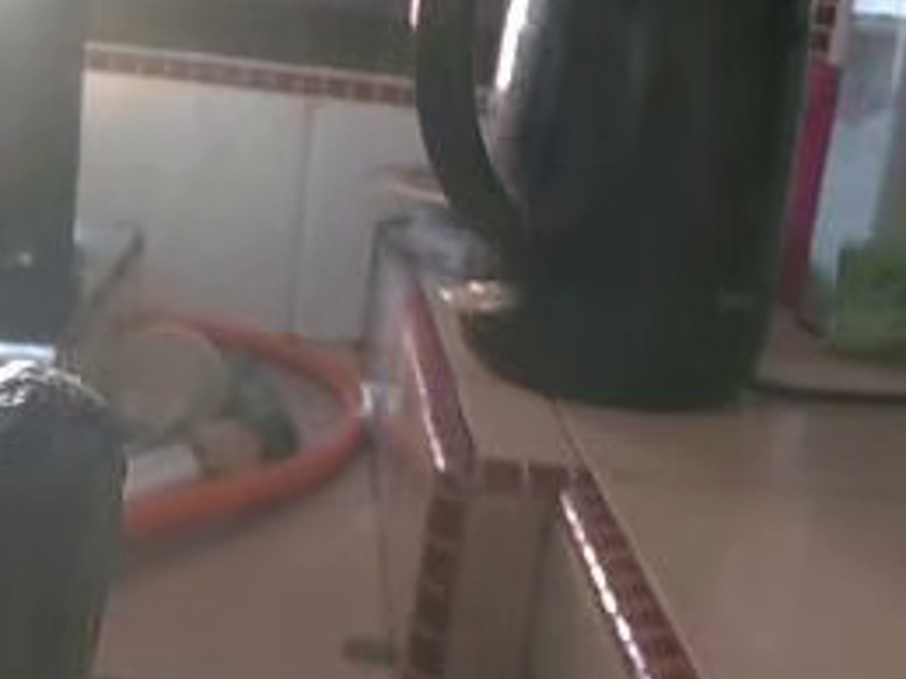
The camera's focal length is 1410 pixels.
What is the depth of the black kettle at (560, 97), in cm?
62.9
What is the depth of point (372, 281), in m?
1.004
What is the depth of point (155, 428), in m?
0.725
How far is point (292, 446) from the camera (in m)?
0.768
